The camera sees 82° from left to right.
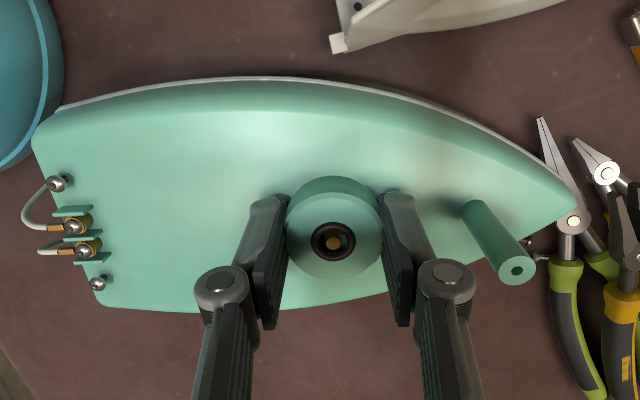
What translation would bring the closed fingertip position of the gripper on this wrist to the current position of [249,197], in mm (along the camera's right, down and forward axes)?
(-33, -17, 13)

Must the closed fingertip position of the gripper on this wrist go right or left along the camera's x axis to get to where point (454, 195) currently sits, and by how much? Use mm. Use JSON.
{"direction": "right", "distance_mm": 48}

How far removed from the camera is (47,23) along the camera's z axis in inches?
6.51

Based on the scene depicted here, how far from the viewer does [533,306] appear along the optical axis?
20.1 centimetres

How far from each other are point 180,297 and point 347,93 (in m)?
0.118

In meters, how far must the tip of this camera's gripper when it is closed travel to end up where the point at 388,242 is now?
0.023

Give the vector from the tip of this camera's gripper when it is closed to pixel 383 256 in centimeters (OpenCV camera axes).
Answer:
(1.9, 0.5, 0.2)

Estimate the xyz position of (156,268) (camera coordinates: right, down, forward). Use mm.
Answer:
(-73, 30, 165)

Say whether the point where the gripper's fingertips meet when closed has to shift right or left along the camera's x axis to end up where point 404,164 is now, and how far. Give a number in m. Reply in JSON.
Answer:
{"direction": "right", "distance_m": 0.027}

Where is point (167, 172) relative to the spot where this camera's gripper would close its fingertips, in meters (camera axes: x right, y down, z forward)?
(-0.064, -0.026, 0.009)

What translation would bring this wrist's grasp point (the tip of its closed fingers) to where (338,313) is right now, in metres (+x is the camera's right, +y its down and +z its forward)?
(0.005, 0.047, 0.071)

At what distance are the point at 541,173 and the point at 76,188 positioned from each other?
0.604 feet

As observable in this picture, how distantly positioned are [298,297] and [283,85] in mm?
93

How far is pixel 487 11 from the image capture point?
155mm

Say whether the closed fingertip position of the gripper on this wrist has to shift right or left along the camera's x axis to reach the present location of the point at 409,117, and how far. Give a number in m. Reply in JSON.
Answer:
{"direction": "right", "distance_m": 0.028}

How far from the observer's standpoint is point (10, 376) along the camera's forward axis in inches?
32.94

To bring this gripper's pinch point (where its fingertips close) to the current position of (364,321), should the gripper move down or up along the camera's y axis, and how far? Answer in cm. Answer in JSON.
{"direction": "down", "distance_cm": 5.2}

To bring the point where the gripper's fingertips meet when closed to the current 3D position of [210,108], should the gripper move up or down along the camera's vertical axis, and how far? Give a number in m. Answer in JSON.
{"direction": "up", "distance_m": 0.049}

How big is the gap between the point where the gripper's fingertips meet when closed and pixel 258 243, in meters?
0.031

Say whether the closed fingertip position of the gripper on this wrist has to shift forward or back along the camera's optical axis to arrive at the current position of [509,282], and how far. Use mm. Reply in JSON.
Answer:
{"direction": "back", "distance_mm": 21}
